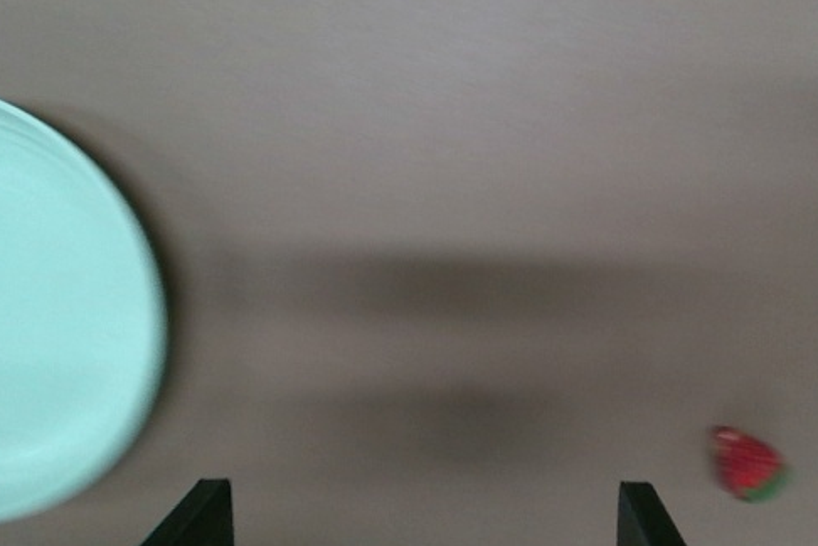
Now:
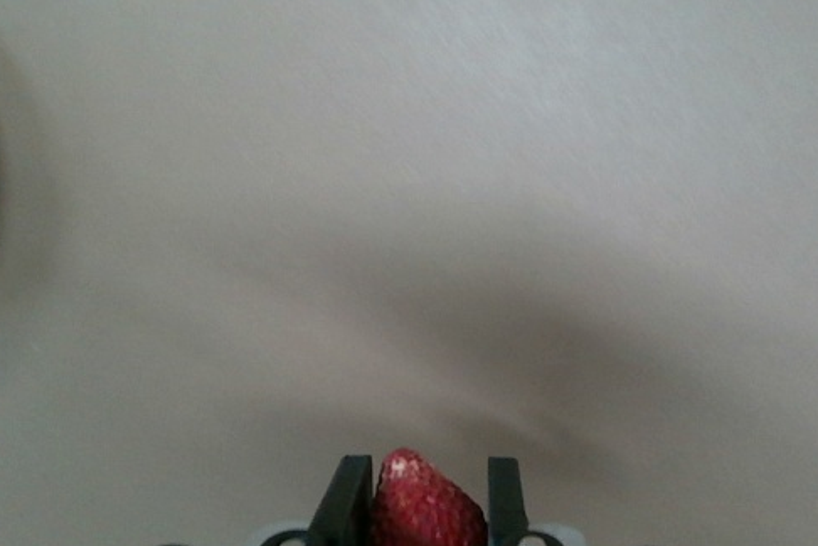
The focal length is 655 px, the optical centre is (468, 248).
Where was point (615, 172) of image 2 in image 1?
[663, 43]
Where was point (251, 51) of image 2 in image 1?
[355, 62]
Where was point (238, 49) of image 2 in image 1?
[343, 65]
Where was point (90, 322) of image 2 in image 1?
[303, 330]
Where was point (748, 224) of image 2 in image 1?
[770, 42]
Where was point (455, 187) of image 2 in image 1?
[552, 102]
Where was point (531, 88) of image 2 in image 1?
[579, 6]
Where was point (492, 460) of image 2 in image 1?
on the gripper
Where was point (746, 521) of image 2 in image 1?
out of view
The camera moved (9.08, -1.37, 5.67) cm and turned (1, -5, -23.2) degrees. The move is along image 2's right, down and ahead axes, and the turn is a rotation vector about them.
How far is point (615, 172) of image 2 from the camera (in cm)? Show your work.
In image 1: (663, 43)
Lens distortion: small
With the camera's turn undone = (663, 43) rotated by (-1, 5, 23.2) degrees = (790, 156)
Parallax in x = 790 - 615 = 175 px
Pixels from centre = 790 - 468 = 322 px
Depth = (focal length * move right - pixels from centre * move ahead) / parallax = (655 * 9.08 - 322 * 5.67) / 175 = (5947.4 - 1825.74) / 175 = 4121.66 / 175 = 23.6 cm
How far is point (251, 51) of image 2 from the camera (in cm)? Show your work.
In image 1: (355, 62)
Lens distortion: small
With the camera's turn undone = (355, 62) rotated by (-1, 5, 23.2) degrees = (491, 57)
Parallax in x = 491 - 251 = 240 px
Pixels from centre = 491 - 468 = 23 px
Depth = (focal length * move right - pixels from centre * move ahead) / parallax = (655 * 9.08 - 23 * 5.67) / 240 = (5947.4 - 130.41) / 240 = 5816.99 / 240 = 24.2 cm
